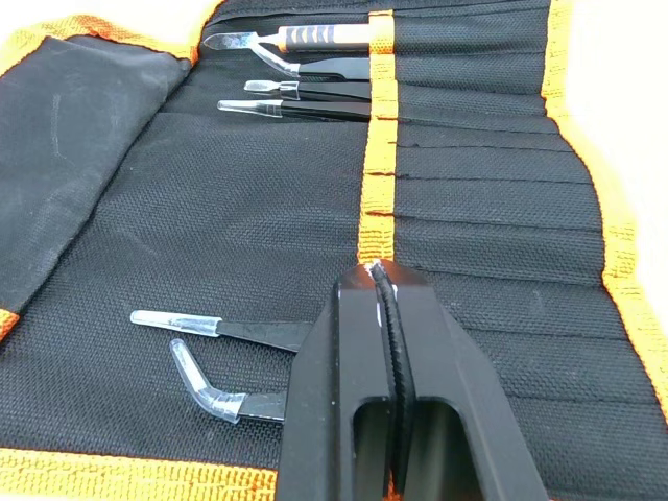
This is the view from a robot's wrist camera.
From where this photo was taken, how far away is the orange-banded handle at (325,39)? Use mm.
The camera is 169 millimetres from the orange-banded handle at (325,39).
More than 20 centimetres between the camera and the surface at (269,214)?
No
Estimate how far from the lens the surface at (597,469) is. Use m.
The surface at (597,469) sits about 0.078 metres away.
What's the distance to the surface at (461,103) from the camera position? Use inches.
Approximately 6.0 inches.
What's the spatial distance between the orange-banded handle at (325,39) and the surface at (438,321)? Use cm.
~14.1 centimetres
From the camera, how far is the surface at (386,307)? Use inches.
Somewhere near 2.9 inches.
